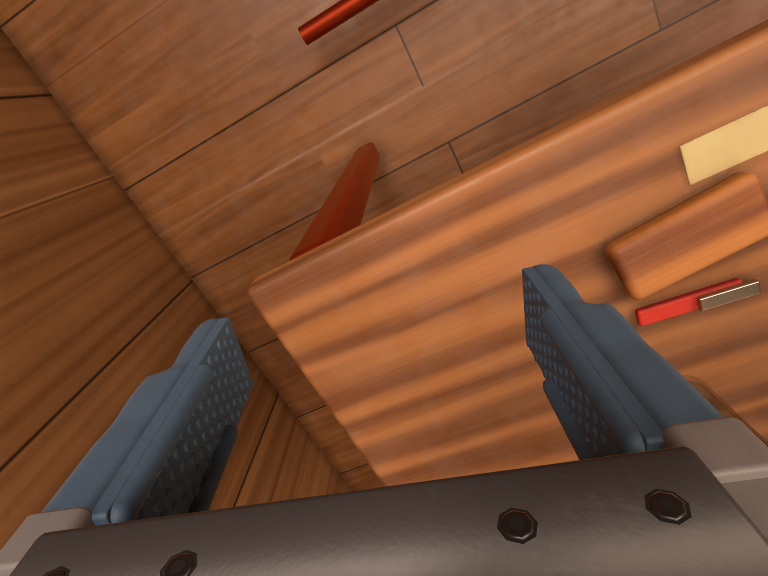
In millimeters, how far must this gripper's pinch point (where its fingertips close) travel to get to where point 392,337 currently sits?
299

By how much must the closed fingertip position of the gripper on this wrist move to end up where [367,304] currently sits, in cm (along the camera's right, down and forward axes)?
(-1.4, 0.2, 28.2)

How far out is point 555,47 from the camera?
3.332 ft

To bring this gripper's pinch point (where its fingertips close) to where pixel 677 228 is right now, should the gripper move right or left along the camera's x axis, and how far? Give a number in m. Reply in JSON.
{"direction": "right", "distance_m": 0.238}

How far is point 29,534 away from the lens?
0.079 meters

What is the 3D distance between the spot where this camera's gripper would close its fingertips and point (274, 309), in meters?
0.307

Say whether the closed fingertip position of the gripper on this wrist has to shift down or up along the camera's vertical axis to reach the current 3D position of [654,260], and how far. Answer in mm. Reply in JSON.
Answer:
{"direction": "up", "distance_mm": 37}

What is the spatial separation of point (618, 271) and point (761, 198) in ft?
0.375

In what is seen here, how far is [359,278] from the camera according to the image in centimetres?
42.4

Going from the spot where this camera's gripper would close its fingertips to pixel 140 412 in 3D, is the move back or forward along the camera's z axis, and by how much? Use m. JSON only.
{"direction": "back", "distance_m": 0.044}

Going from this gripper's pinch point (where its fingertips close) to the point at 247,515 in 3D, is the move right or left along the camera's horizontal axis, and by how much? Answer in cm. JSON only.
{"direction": "left", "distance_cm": 1.8}

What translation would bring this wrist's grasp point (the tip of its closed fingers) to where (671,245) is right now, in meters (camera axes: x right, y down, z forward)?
(0.237, -0.049, 0.222)

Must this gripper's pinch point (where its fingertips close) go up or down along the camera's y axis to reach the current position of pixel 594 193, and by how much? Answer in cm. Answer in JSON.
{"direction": "up", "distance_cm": 9.2}

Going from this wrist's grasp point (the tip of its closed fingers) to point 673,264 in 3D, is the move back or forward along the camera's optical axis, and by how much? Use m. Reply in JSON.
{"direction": "forward", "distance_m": 0.229}

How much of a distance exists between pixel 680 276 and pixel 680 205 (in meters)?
0.060

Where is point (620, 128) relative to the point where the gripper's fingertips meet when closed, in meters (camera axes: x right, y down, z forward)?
(0.187, -0.139, 0.206)

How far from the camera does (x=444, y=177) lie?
45.16 inches

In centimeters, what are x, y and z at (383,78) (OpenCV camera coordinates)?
(-0.1, -48.3, 105.7)

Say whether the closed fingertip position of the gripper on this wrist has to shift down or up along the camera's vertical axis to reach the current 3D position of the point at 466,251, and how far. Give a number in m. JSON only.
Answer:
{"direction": "up", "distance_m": 0.046}

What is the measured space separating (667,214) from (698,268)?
5.5cm
